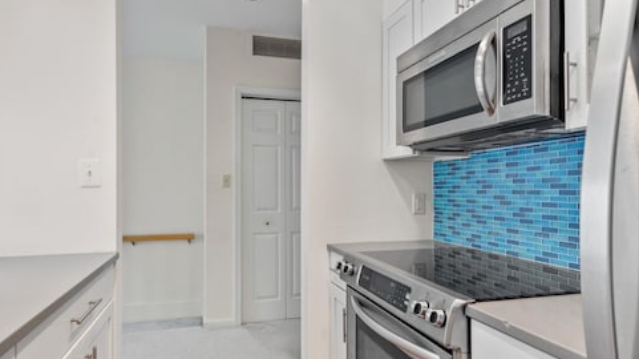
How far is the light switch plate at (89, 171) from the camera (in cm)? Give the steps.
Opposite edges: (91, 158), (91, 188)
True span: about 13.6 cm
Span in pixels = 188 - 158 = 30 px
Focal length: about 390 px
Distance from the camera = focal length * true span / span in pixels = 390 * 13.6 / 30 = 176.8 cm
